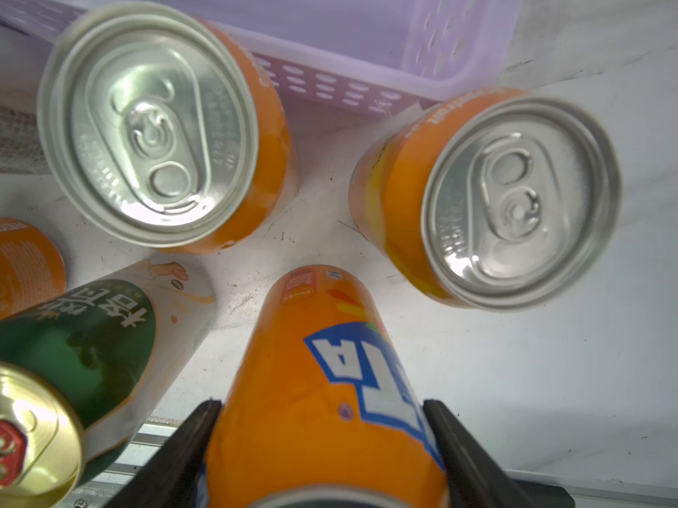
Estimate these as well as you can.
I'd like the distance from the camera to the spot at pixel (145, 215).
(a) 14.3 cm
(b) 7.6 cm
b
Of the two, the spot at pixel (530, 471) and the spot at pixel (500, 170), which is closest to the camera?
(a) the spot at pixel (530, 471)
(b) the spot at pixel (500, 170)
b
depth of the spot at pixel (169, 404)
(a) 21.3 cm
(b) 6.2 cm
(c) 11.5 cm
a
Guess how far the spot at pixel (609, 490) is from the lens.
(a) 14.8 cm
(b) 25.9 cm
b
How far does the camera sit from the spot at pixel (75, 481)?
(a) 2.8 cm
(b) 9.0 cm
(c) 5.0 cm
(d) 16.2 cm
b
Estimate the camera's range to the spot at pixel (252, 134).
(a) 3.5 cm
(b) 7.4 cm
(c) 1.7 cm
(d) 15.5 cm
b
Estimate, in the real 3D scene, the distance from the spot at pixel (169, 404) to the spot at pixel (75, 481).
(a) 8.1 cm
(b) 13.5 cm
b
If you stretched a string from the spot at pixel (530, 471) straight to the spot at pixel (252, 134), how long would it be?
(a) 150.6 cm
(b) 32.3 cm
(c) 69.7 cm
b
